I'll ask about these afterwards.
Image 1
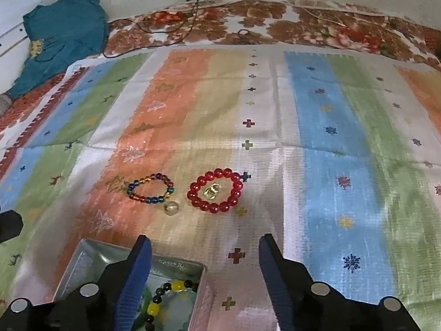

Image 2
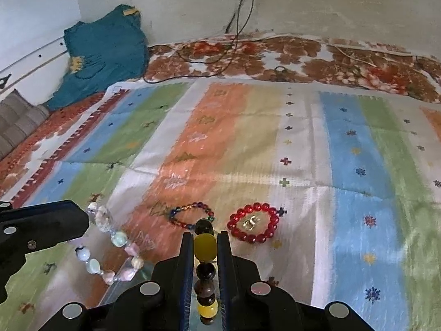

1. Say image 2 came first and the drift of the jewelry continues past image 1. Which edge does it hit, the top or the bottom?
the top
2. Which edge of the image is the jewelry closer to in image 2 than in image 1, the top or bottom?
bottom
